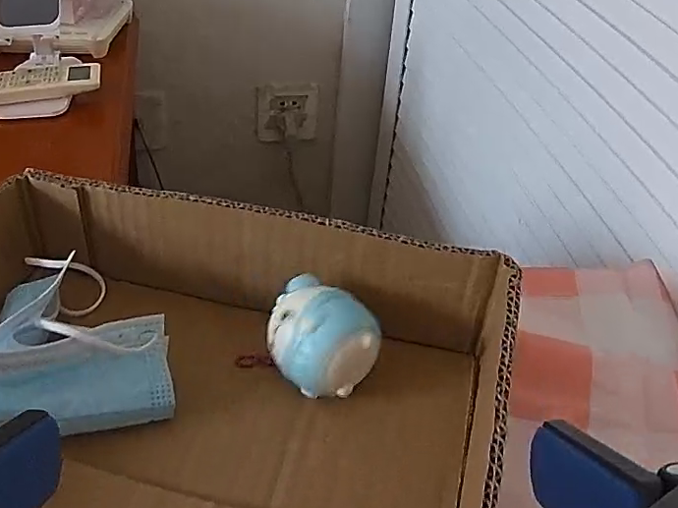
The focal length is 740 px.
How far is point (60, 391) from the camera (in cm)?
28.6
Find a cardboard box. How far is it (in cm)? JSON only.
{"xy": [265, 503], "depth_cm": 28.3}
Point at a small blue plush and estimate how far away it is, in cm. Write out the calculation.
Position in the image: (325, 339)
Edges: (277, 299), (365, 376)
Span in pixels = √((365 - 277)² + (376 - 299)²) = 117 px
Actual span ≈ 5.1 cm
Distance = focal length × actual span / span in pixels = 740 × 5.1 / 117 = 32.3 cm
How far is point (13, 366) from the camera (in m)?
0.27
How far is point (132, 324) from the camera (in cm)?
30.1
